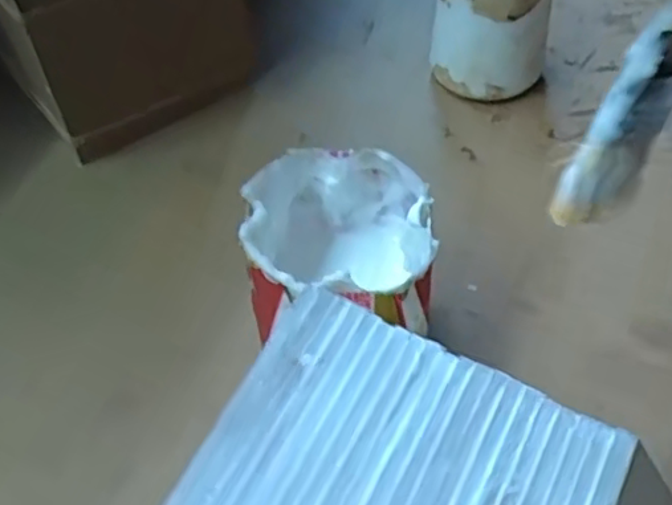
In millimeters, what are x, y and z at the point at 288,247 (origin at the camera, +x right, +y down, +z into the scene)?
(-20, -2, 311)

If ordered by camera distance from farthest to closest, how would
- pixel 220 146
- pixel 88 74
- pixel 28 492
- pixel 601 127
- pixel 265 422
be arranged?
pixel 220 146
pixel 88 74
pixel 28 492
pixel 265 422
pixel 601 127

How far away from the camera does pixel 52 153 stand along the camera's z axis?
0.393 meters

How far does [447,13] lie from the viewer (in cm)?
38.2

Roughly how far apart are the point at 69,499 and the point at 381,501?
15.1 centimetres

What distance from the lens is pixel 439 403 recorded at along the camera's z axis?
205 mm

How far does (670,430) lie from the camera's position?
0.290 meters

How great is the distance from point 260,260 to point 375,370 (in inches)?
2.42

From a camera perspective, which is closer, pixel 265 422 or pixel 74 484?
pixel 265 422

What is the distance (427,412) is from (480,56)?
0.238 metres

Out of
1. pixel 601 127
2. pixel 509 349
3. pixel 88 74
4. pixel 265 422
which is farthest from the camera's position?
pixel 88 74

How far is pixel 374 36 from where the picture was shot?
18.00 inches

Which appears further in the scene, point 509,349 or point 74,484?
point 509,349

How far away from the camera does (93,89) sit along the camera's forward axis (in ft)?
1.197

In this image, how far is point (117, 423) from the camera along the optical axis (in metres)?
0.305

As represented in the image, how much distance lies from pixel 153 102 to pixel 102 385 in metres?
0.150

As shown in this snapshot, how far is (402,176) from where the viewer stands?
0.933 feet

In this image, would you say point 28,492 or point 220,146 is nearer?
point 28,492

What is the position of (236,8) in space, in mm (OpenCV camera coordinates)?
(-51, -126, 383)

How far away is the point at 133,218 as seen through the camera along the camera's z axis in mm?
373

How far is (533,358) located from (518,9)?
17.0cm

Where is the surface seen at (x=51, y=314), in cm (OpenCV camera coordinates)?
(-12.9, 2.8, 33.9)

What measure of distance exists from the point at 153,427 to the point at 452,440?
0.491 feet
